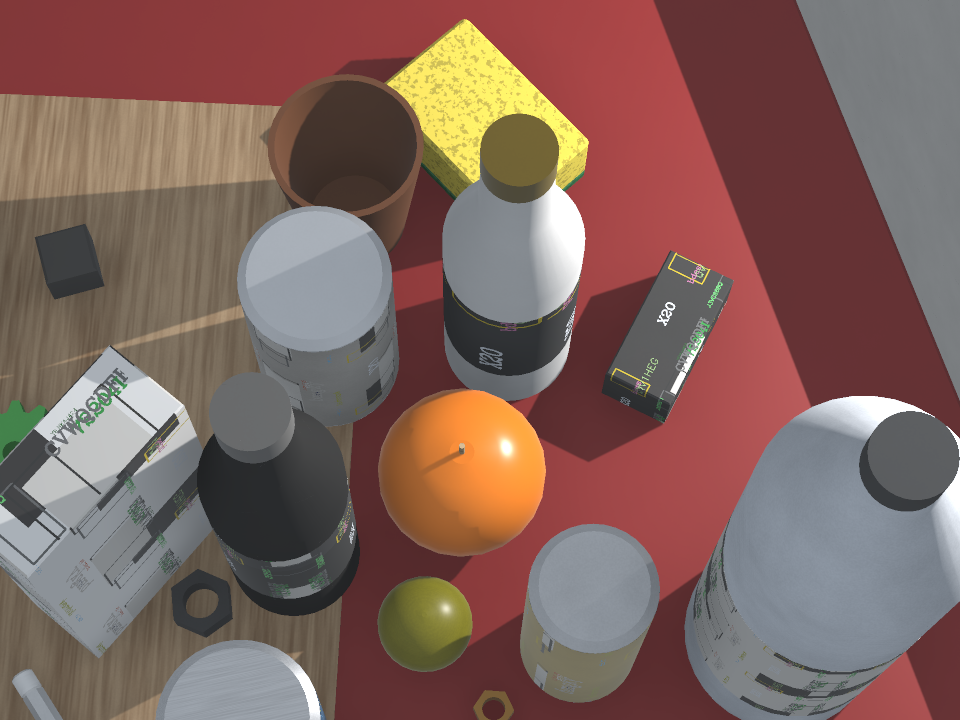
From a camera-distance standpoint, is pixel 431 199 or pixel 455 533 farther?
pixel 431 199

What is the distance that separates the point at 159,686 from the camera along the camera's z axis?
997 millimetres

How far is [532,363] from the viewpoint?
38.99 inches

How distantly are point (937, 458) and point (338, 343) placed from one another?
29.9 centimetres

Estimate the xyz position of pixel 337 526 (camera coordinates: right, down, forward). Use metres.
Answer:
(-0.059, 0.069, 0.902)

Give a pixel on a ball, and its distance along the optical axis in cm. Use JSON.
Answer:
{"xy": [425, 624], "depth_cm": 96.4}

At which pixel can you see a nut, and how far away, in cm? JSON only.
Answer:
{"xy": [188, 589], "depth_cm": 99.9}

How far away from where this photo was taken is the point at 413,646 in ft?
3.170

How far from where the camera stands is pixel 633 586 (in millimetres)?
877

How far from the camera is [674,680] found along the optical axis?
100.1 cm

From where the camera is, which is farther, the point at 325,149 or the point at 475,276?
the point at 325,149

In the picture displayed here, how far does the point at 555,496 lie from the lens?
102.6cm

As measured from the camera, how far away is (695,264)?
102.8 cm

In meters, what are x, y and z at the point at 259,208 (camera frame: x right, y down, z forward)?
(-0.108, -0.074, 1.068)

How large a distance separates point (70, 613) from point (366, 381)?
169mm

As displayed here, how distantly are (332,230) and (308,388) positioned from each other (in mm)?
79

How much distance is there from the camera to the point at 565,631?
2.859 ft

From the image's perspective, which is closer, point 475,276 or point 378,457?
point 475,276

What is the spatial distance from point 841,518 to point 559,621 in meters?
0.167
